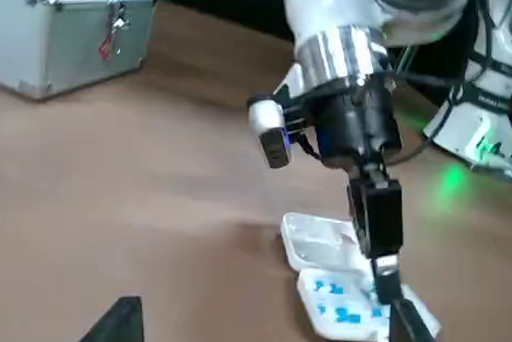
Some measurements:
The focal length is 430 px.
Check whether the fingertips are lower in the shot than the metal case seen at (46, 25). Yes.
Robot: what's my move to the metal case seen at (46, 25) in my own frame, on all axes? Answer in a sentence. Reaching the metal case means the fingers travel 259 mm to the left, 164 mm up and 311 mm forward.
